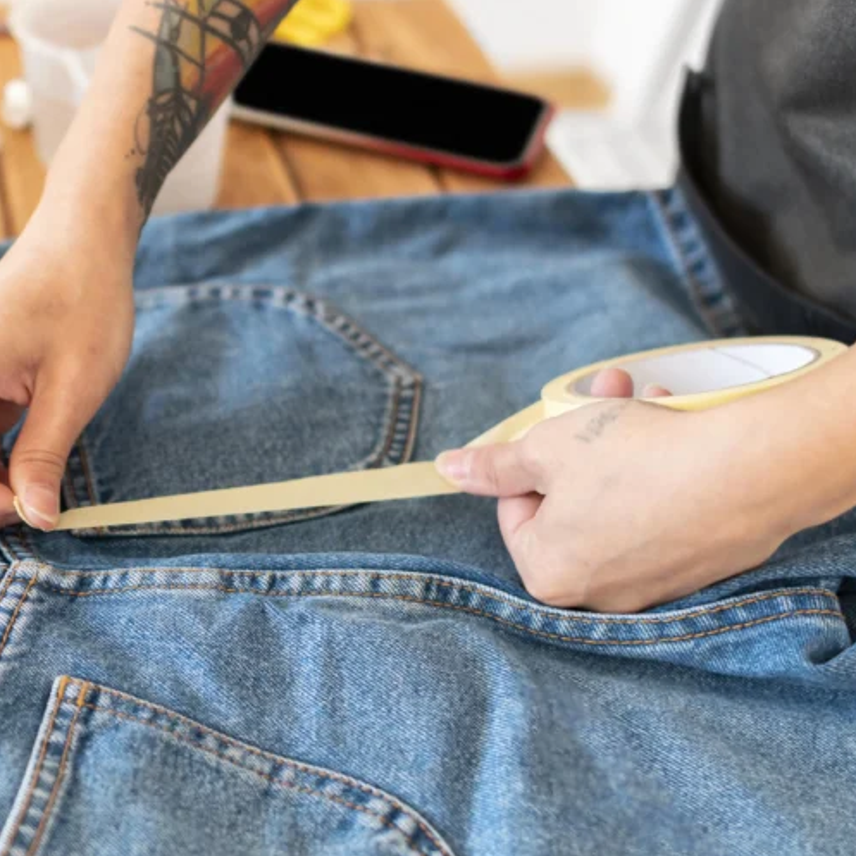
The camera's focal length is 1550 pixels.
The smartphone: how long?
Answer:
The longest measurement of the smartphone is around 14.4 cm.
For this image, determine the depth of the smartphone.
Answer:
In camera coordinates, the smartphone has a depth of 73.1 cm.
